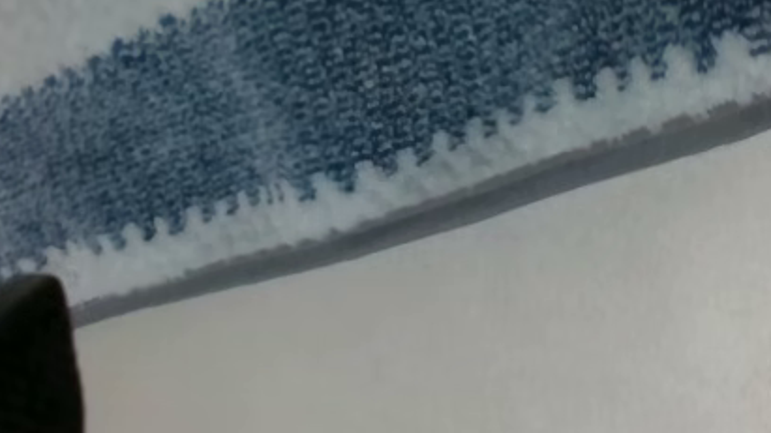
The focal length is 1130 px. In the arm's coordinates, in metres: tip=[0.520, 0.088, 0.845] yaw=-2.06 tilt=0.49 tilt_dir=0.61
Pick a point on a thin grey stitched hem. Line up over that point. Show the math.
Thin grey stitched hem: at (486, 195)
Spot straight below the gripper: (693, 164)
Gap right in the picture ≈ -0.040 m
Gap up in the picture ≈ -0.012 m
Picture right, in the arm's axes = (cos(yaw), sin(yaw)) = (cos(-2.06), sin(-2.06)) = (-0.470, -0.883)
Picture up, in the arm's axes = (-sin(yaw), cos(yaw)) = (0.883, -0.470)
Move = gap right × picture right + gap up × picture up = -0.040 × (-0.470, -0.883) + (-0.012) × (0.883, -0.470) = (0.008, 0.041) m
New position = tip + move = (0.520, 0.088) + (0.008, 0.041) = (0.528, 0.129) m
Length of the move = √(0.008² + 0.041²) = 0.042 m
Lined up before moving (within 0.02 m)? 0.042 ≥ 0.02, so no
